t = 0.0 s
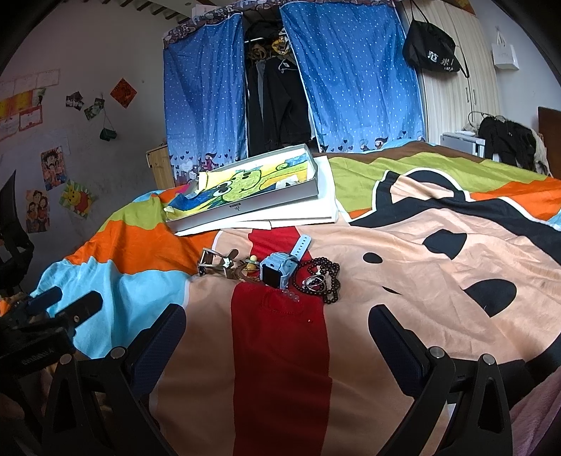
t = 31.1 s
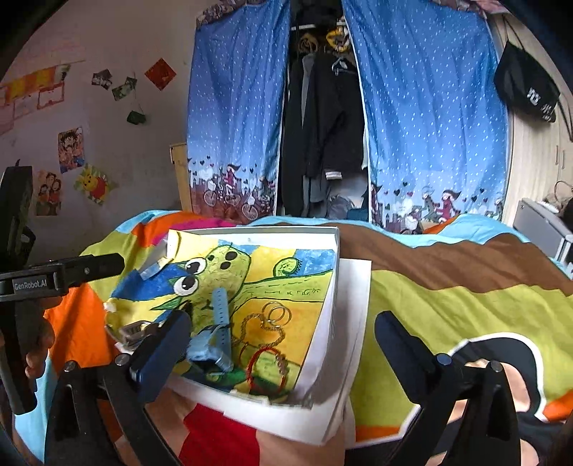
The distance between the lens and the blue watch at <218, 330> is two hundred thirty-two millimetres.
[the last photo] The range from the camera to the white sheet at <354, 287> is two hundred seventy-nine millimetres.
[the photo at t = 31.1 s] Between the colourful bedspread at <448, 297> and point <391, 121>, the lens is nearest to the colourful bedspread at <448, 297>.
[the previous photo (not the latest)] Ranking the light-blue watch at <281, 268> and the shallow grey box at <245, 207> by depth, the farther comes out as the shallow grey box.
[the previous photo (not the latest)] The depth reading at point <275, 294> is two hundred fifty-nine millimetres.
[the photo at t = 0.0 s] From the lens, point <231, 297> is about two hundred forty-eight millimetres away.
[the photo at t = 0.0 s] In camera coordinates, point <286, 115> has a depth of one thousand one hundred fifty-nine millimetres.
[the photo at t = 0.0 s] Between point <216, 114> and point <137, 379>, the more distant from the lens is point <216, 114>.
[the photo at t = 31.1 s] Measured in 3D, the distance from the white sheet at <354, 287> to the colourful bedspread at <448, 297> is one hundred forty-three millimetres.
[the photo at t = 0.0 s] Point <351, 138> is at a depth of one thousand one hundred nine millimetres.
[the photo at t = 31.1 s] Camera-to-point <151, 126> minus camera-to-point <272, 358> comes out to one thousand four hundred eighty-seven millimetres.
